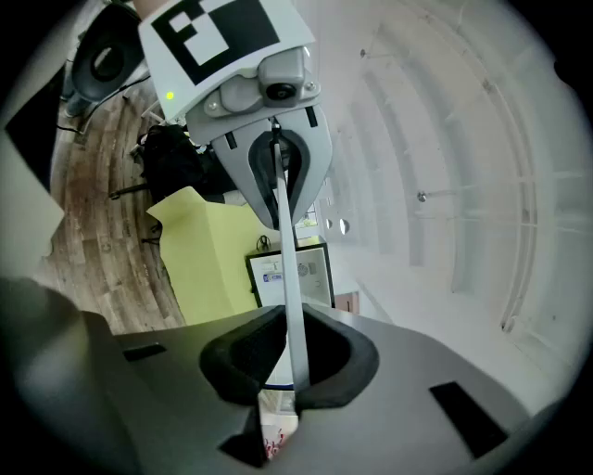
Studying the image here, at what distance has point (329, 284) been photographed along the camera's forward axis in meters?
0.75

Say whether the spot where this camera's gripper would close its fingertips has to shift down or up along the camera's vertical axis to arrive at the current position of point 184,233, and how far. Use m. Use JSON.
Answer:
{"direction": "up", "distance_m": 0.068}

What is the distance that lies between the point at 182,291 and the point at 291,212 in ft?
2.85

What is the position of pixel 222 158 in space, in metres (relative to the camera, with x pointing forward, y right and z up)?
(0.097, -0.058, 0.063)

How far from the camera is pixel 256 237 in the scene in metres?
1.01

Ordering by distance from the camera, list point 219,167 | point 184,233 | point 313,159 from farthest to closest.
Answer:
1. point 219,167
2. point 184,233
3. point 313,159

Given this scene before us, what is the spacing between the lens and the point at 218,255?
576mm

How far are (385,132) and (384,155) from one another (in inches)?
21.71

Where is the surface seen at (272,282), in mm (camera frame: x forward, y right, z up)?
(875, -142, -297)

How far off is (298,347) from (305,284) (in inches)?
37.53

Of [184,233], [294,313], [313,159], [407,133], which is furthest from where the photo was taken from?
[407,133]

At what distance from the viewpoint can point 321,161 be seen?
0.357 feet

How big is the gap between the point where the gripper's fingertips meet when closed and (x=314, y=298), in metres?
0.86

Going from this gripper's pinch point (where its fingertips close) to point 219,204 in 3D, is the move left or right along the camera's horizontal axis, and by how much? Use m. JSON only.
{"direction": "left", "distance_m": 0.372}

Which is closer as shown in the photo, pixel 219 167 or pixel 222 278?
pixel 222 278

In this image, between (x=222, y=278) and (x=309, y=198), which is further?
(x=222, y=278)

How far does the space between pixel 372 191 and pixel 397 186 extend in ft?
1.94

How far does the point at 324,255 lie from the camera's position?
73.5 cm

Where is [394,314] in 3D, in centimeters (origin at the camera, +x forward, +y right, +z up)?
(176.1, 155.4, -121.3)

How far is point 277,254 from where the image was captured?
75.7 cm

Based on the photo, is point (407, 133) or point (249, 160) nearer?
point (249, 160)

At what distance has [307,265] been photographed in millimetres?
961

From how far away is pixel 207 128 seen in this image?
3.18 inches

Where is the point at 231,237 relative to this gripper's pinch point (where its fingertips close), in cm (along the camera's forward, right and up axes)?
(59.5, -32.8, 4.5)

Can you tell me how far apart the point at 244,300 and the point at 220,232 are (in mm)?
377

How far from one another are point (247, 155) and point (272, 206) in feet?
0.16

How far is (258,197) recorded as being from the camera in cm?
12.0
